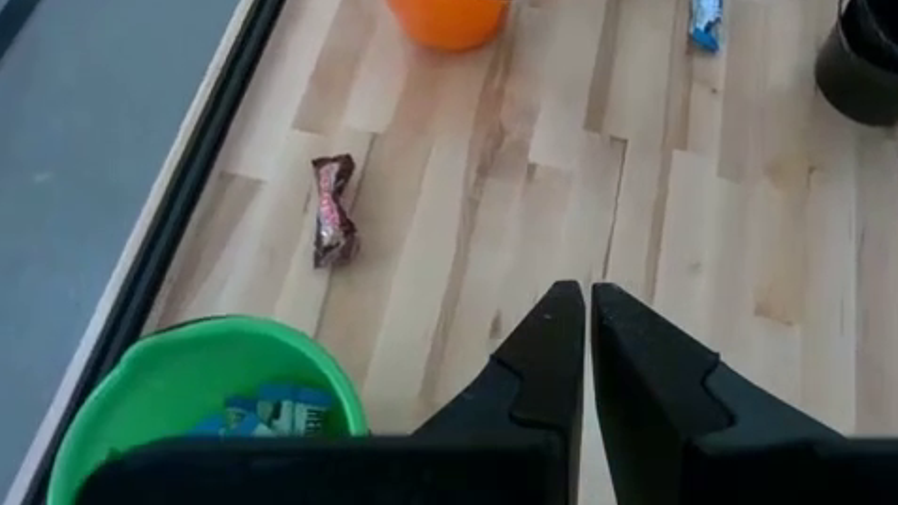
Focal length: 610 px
Query: Estimate the camera's range to the dark brown bar.
Result: 50.1 centimeters
Query: To grab the dark brown bar, do I steer left or right?
Result: left
